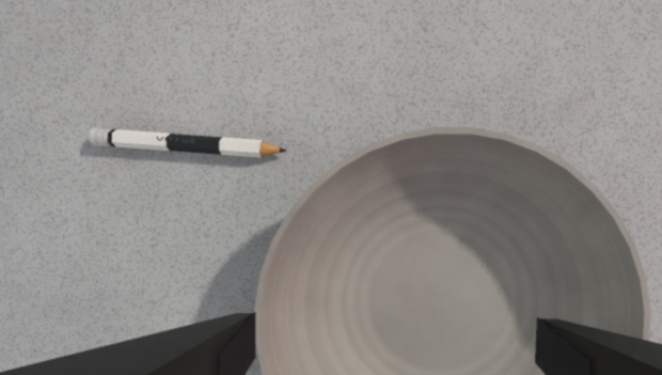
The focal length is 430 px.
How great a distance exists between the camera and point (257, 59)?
254 millimetres

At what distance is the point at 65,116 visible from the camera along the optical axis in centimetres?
26.8

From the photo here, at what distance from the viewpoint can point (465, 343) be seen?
0.781ft

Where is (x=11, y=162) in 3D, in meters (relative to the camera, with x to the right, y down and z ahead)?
(-0.186, -0.014, 0.272)

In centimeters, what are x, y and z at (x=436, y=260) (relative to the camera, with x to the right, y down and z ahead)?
(6.1, 4.1, 23.9)

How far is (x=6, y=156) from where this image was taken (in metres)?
0.273

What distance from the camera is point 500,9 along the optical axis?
0.237 metres

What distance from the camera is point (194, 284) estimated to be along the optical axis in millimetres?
261

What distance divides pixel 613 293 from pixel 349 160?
0.148 meters

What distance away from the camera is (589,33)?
0.231 meters

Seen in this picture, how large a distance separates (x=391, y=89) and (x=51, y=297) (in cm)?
23.7

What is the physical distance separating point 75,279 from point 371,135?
19.6 centimetres

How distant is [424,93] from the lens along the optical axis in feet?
0.796

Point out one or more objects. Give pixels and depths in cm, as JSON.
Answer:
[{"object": "pencil", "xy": [182, 142], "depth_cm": 25.0}, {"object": "bowl", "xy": [440, 301], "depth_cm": 24.0}]
